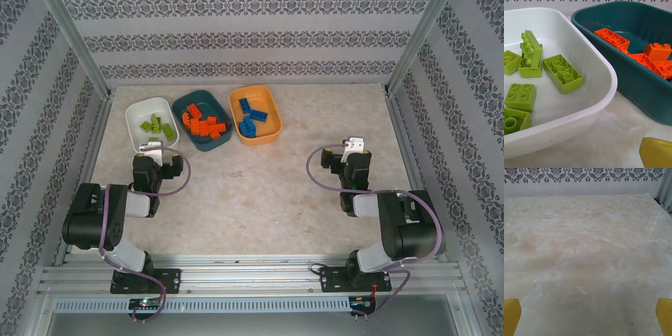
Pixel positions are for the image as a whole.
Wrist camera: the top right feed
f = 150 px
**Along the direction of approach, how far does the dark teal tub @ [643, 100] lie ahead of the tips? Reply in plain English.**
Approximately 3.0 inches.

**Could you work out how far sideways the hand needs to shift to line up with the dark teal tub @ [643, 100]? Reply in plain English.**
That's 3.4 inches to the right.

